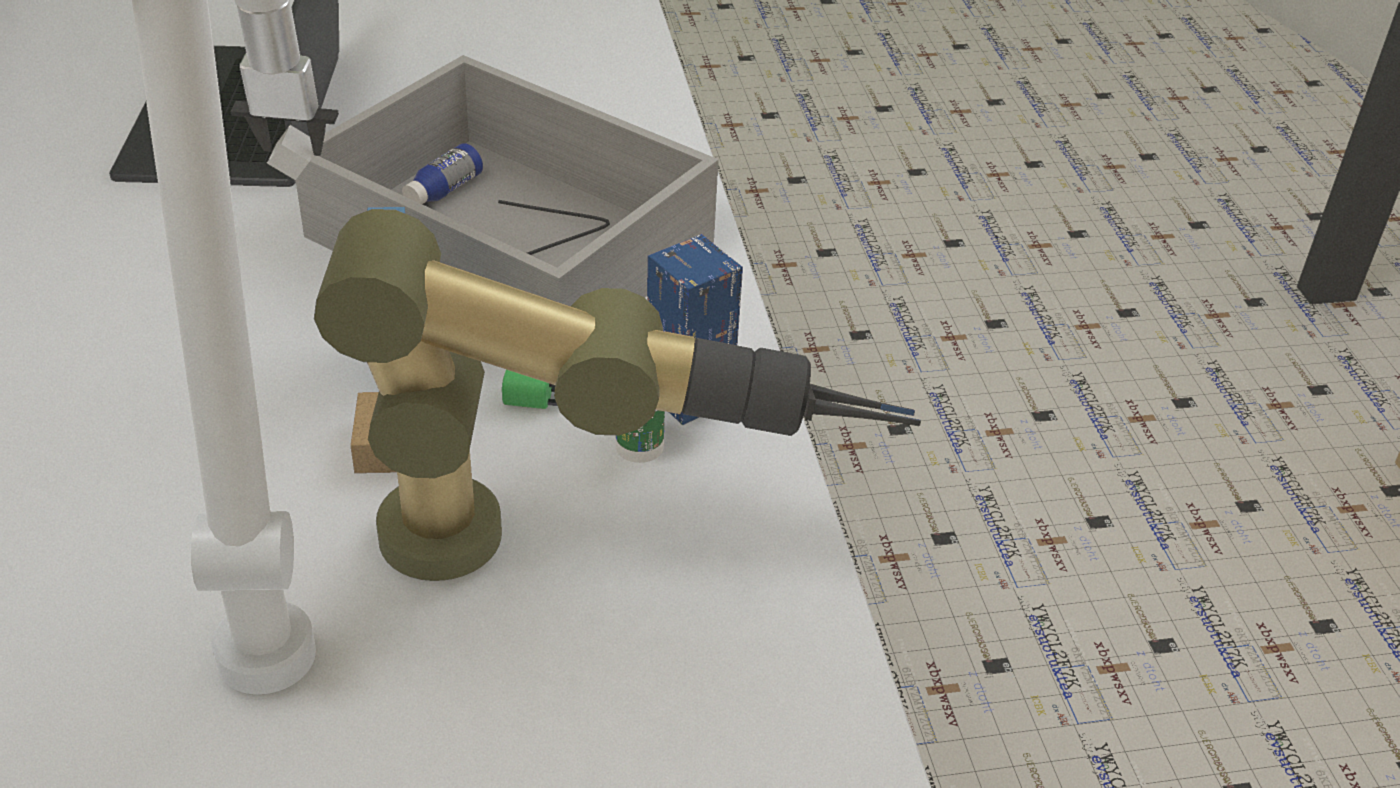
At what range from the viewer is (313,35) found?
2012mm

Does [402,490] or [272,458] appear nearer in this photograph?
[402,490]

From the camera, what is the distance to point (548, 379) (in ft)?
4.488

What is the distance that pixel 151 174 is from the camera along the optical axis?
197.1cm

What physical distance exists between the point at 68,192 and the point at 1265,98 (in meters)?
2.871

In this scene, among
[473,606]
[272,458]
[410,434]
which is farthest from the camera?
[272,458]

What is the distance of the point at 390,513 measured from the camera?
4.934ft

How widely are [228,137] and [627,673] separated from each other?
1.024 m

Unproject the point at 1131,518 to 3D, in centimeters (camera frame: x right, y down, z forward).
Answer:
(73.7, 21.3, 266.8)

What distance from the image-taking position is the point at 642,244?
1.780 meters

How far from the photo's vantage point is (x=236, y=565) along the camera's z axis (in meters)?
1.285

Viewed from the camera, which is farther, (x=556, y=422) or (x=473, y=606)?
(x=556, y=422)

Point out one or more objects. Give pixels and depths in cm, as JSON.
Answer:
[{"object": "block", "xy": [292, 152], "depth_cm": 155.7}]

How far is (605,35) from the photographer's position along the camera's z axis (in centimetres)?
232.0

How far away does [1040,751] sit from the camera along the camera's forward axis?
2.291 meters

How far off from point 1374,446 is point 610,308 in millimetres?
1958

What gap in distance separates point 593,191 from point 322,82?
430 millimetres

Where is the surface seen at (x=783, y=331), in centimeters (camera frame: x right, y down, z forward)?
(16.1, -12.1, 302.0)
